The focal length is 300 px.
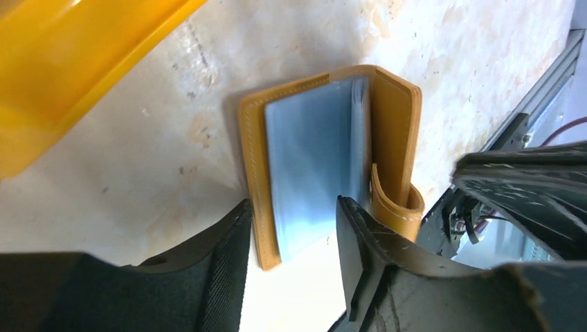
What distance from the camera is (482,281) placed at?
0.128ft

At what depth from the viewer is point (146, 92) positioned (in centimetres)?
10.8

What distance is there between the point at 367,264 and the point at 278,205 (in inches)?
3.32

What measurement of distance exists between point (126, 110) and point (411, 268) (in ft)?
0.343

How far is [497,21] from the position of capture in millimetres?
271

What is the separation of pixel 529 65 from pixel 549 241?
12.36 inches

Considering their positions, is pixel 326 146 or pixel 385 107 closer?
pixel 385 107

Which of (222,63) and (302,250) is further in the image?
(302,250)

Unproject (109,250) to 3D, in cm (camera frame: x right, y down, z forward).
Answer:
(-7.5, 3.4, 11.7)

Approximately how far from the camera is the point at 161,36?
3.04 inches

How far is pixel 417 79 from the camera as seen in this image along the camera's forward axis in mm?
218

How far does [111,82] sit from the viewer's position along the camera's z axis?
73 mm

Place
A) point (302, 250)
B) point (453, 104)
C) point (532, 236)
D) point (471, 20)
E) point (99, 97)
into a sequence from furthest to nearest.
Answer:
1. point (453, 104)
2. point (471, 20)
3. point (302, 250)
4. point (532, 236)
5. point (99, 97)

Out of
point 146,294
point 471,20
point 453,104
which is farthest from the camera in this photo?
point 453,104

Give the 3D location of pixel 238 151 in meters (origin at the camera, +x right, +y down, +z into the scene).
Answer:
(-0.028, -0.007, 0.141)

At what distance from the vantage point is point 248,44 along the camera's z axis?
5.02 inches

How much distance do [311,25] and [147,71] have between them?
79mm

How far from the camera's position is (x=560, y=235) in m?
0.146

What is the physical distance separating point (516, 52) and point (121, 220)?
400 millimetres

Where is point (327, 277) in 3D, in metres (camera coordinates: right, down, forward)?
(0.021, 0.083, 0.223)

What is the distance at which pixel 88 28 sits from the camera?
0.198ft

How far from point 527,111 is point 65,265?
507mm

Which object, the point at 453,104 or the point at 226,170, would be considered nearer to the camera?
the point at 226,170
